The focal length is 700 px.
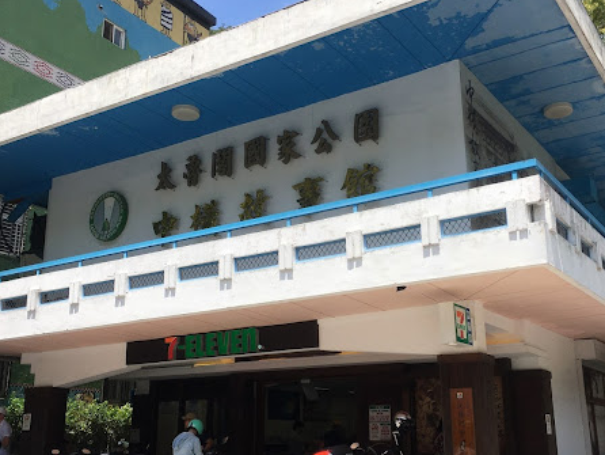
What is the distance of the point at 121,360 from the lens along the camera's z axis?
41.2 ft

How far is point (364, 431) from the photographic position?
1264 centimetres

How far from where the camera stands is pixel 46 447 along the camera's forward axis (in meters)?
14.0

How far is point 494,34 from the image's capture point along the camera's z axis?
9.70m

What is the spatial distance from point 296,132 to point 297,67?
1.43 m

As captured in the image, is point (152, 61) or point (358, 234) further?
point (152, 61)

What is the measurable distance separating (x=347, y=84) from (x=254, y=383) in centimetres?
652

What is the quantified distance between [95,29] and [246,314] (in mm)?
14468

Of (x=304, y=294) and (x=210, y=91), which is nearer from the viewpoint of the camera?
(x=304, y=294)

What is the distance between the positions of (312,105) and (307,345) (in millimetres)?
4106

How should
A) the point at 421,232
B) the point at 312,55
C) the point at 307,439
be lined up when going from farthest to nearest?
the point at 307,439 > the point at 312,55 > the point at 421,232

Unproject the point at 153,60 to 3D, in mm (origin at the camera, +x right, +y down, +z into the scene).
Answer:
(-2435, -2739, 11704)

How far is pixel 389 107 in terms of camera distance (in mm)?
10929

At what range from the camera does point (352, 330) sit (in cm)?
1012

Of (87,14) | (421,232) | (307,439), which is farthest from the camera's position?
(87,14)

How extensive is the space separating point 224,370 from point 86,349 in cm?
268

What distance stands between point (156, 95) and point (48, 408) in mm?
6780

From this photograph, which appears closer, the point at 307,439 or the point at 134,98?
the point at 134,98

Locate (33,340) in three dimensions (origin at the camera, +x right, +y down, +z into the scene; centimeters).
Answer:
(-476, 200, 1255)

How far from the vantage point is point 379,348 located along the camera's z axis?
990cm

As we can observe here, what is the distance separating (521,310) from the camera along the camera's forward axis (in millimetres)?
10143

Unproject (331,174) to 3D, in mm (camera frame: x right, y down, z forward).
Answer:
(471, -847, 11282)

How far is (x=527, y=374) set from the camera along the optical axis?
37.8ft
